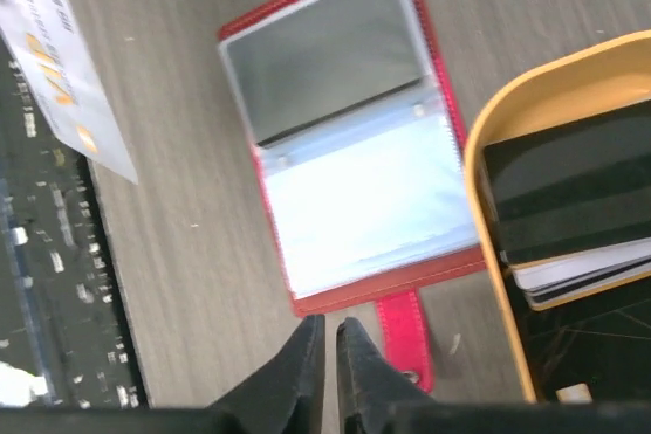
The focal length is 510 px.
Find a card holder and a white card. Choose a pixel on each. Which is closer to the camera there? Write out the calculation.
Card holder: at (356, 153), depth: about 23.9 cm
White card: at (28, 7), depth: about 16.2 cm
Compare the depths: 16.2 < 23.9
Answer: white card
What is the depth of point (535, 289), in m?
0.199
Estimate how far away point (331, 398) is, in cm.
25.6
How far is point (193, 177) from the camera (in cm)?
27.7
